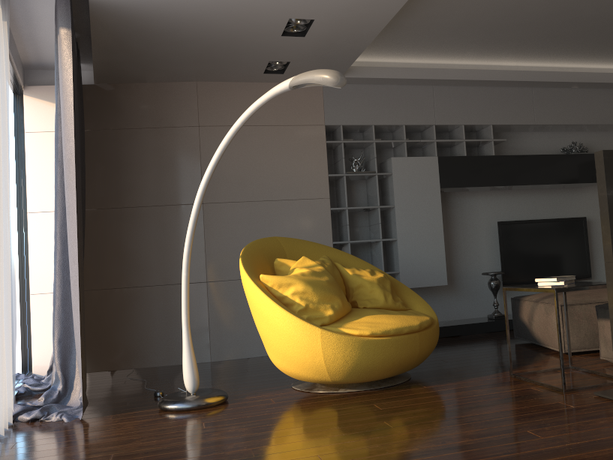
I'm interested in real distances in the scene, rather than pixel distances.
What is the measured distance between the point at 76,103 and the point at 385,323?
238 cm

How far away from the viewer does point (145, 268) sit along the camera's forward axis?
5.94 meters

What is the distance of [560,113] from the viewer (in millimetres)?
6787

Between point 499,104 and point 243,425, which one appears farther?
point 499,104

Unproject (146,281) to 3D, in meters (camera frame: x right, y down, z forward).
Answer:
(-1.38, 0.44, 5.94)

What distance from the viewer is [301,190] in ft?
20.3

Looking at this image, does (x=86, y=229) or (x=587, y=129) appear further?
(x=587, y=129)

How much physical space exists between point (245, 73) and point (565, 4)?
2.75m

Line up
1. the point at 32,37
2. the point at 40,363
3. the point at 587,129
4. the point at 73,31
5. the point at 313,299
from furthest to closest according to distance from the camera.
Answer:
the point at 587,129 > the point at 40,363 > the point at 32,37 > the point at 73,31 > the point at 313,299

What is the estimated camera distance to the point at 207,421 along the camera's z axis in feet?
11.7

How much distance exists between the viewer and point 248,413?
12.1 feet

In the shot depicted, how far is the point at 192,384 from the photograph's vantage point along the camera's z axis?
4050 mm

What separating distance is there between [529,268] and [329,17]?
3.69 meters

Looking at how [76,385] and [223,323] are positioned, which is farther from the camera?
[223,323]

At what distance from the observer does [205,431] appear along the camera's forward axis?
3357 millimetres

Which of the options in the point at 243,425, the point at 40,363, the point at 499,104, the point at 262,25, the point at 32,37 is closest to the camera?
the point at 243,425

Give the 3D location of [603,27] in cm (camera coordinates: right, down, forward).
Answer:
(260, -178, 552)

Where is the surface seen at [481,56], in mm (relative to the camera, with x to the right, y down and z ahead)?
(1695, -1685, 6238)

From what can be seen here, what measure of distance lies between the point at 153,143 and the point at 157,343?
5.73ft

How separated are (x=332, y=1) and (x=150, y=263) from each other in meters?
2.86

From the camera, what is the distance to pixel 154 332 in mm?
5914

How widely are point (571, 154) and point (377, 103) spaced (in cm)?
221

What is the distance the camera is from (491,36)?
5662 millimetres
